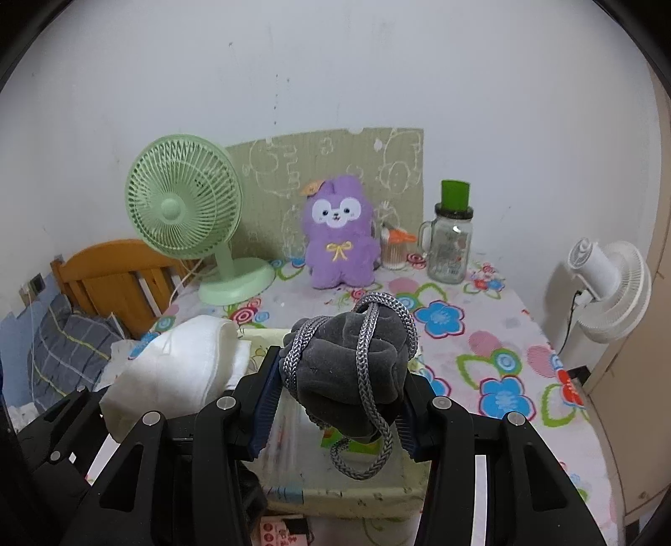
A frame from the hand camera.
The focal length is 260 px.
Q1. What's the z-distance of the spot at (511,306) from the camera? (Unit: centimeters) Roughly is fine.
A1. 37 cm

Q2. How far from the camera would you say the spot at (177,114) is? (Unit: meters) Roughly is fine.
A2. 0.42 m

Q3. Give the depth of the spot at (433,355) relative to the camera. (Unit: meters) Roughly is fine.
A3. 0.32 m

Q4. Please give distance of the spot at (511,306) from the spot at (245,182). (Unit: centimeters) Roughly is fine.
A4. 59 cm

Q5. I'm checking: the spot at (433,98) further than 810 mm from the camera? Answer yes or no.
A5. no

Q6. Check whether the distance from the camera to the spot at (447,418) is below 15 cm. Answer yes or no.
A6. yes

